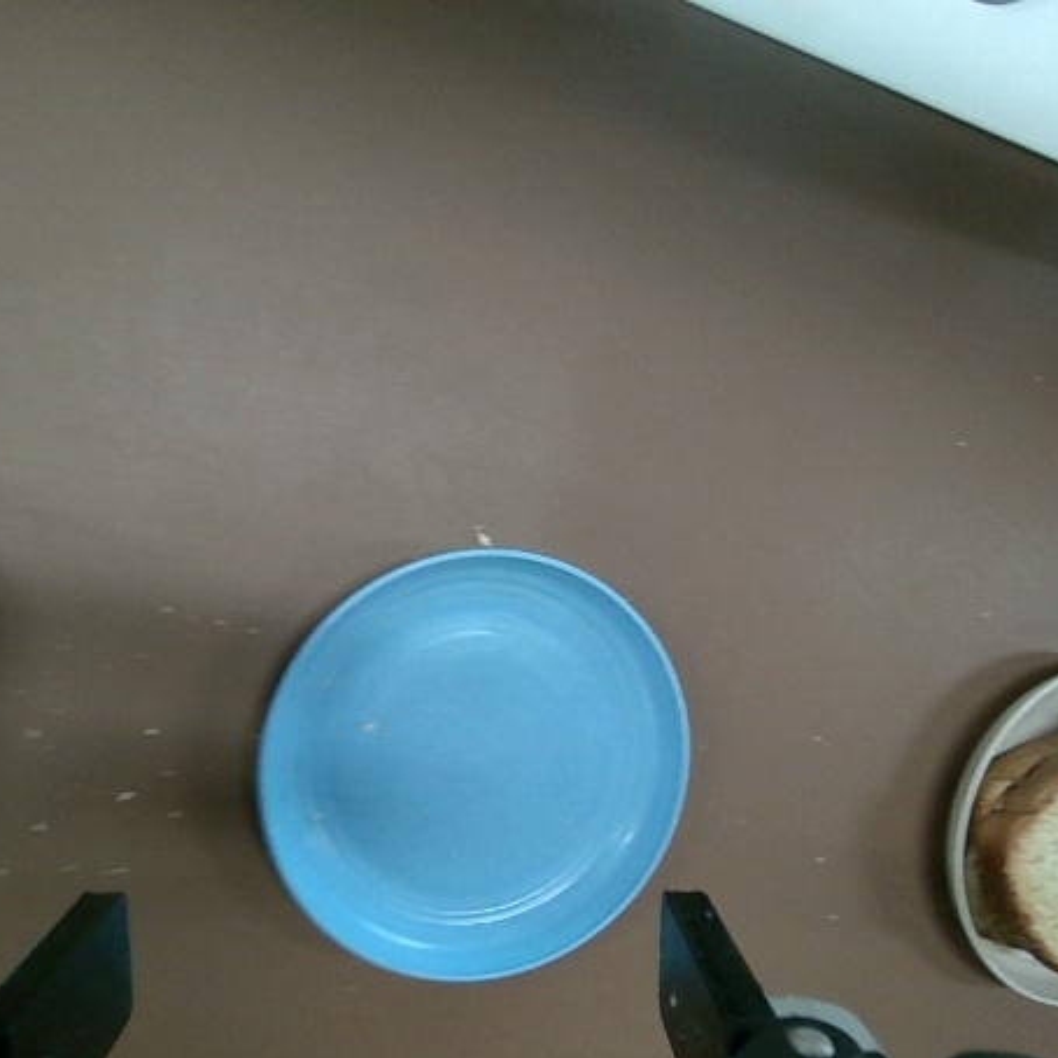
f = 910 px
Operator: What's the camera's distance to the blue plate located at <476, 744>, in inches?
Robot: 16.7 inches.
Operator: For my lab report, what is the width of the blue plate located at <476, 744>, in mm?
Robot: 199 millimetres.
